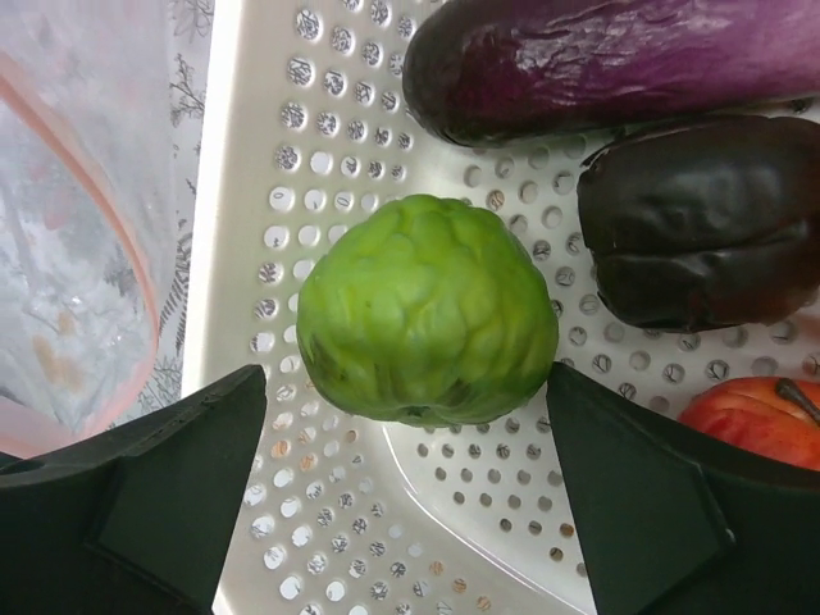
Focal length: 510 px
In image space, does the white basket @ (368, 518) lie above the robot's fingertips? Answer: No.
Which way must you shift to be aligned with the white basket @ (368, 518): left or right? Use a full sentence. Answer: In this image, the white basket @ (368, 518) sits on the gripper's left.
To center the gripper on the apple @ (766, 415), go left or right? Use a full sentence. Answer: The lateral correction needed for the apple @ (766, 415) is to the right.
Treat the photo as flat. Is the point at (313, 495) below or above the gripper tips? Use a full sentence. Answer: In the photo, the point at (313, 495) is below the gripper tips.
